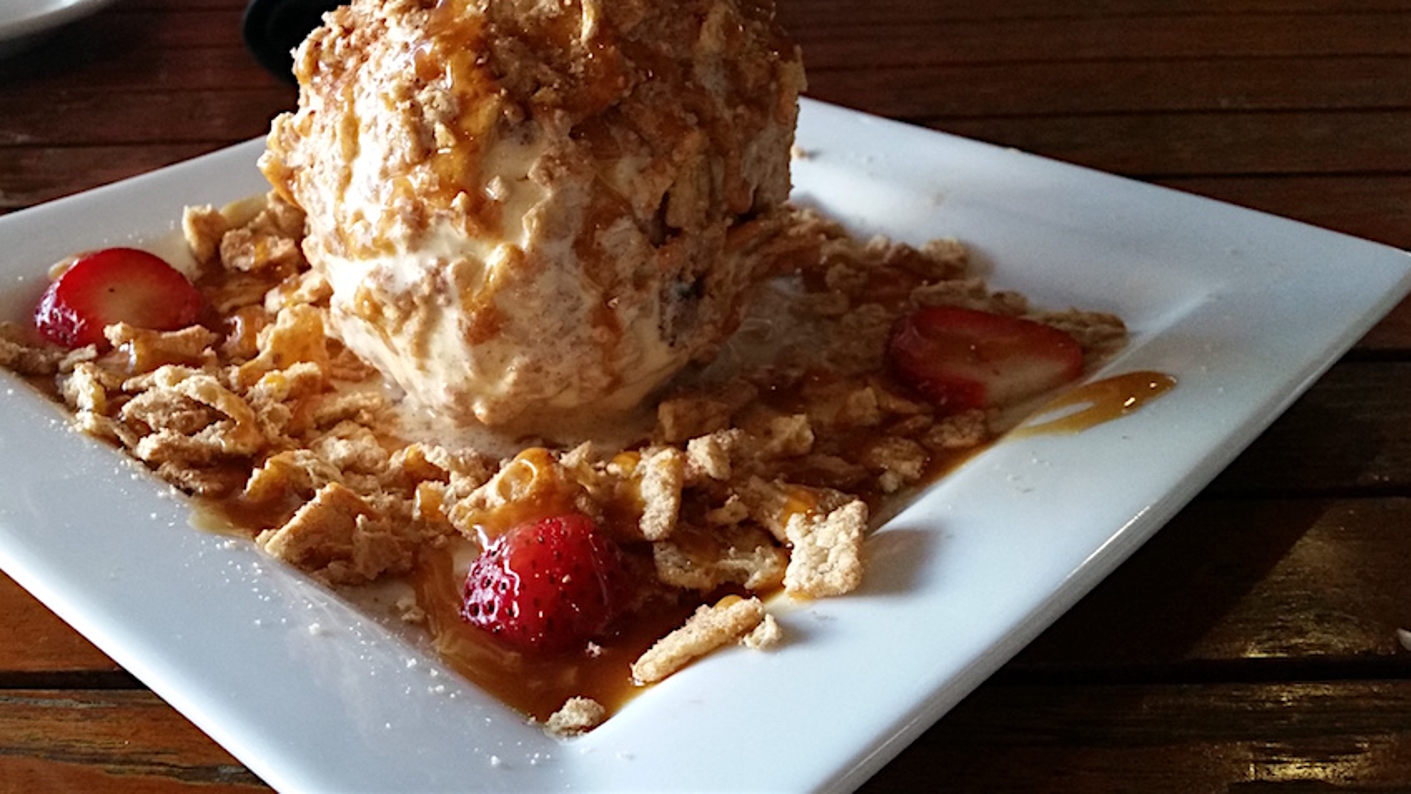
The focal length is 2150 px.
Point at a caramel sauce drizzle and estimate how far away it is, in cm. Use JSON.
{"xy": [1097, 403], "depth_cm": 40.5}
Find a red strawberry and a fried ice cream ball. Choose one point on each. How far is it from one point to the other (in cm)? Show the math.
Red strawberry: pixel (980, 357), depth ≈ 43.3 cm
Fried ice cream ball: pixel (541, 158), depth ≈ 40.3 cm
Offset in the image plane ≈ 9.6 cm
Depth offset = 43.3 - 40.3 = 3.0 cm
Distance = sqrt(offset in the image plane^2 + depth offset^2) = sqrt(9.6^2 + 3.0^2) = 10.1 cm
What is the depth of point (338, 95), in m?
0.429
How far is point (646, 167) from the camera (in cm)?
41.1
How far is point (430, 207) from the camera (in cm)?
40.7
